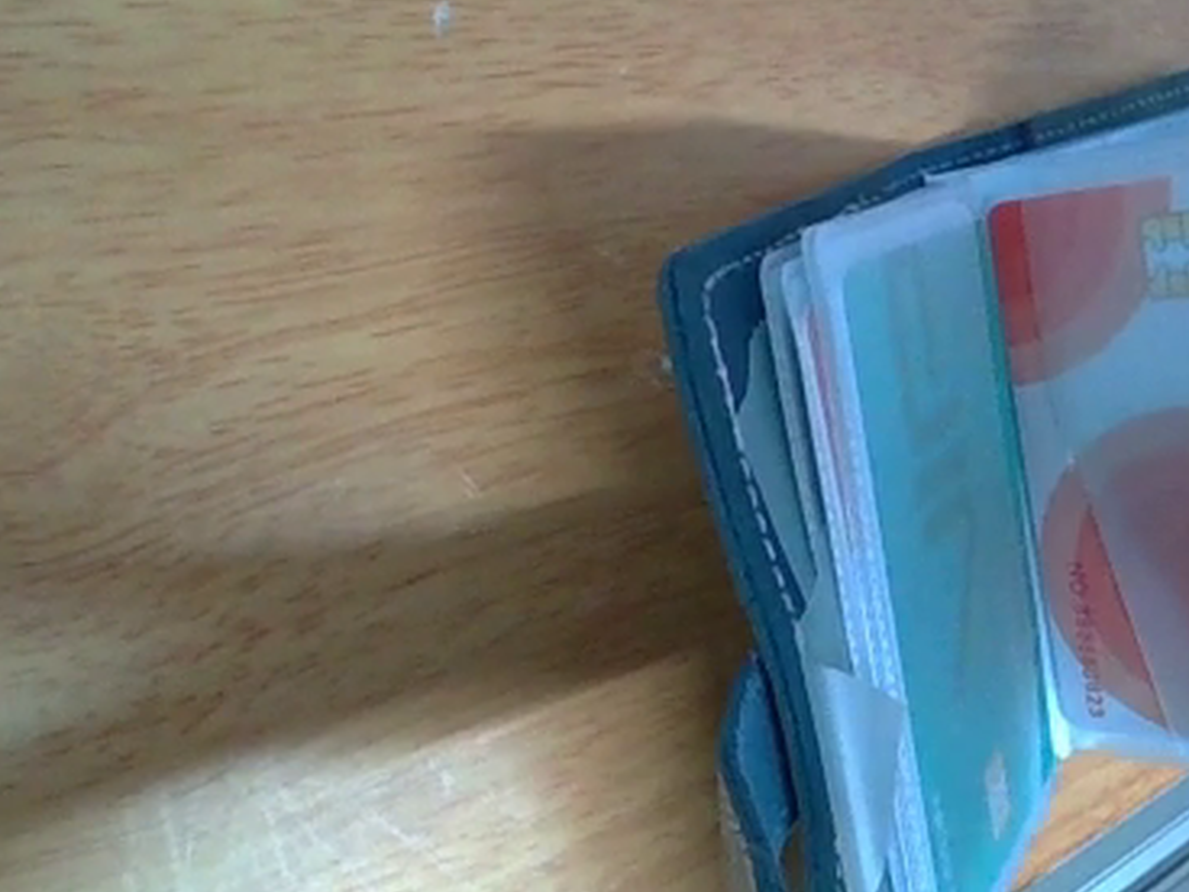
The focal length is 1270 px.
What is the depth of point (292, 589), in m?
0.13
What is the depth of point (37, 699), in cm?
11.4
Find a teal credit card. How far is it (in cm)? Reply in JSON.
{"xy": [915, 302], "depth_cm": 15.1}
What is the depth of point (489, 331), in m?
0.14
